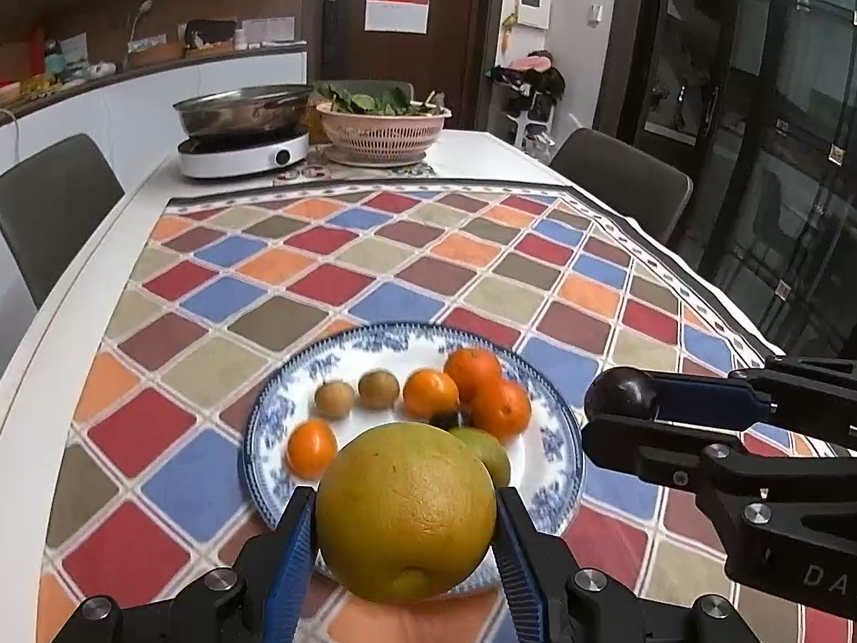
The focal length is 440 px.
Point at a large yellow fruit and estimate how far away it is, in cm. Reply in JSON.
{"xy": [403, 504], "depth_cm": 9.9}
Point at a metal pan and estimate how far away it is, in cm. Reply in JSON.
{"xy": [272, 108], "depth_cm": 58.3}
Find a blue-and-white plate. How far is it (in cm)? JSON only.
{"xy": [546, 459], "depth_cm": 27.2}
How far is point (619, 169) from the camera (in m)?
0.736
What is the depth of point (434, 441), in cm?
11.2
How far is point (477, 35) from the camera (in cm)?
177.6
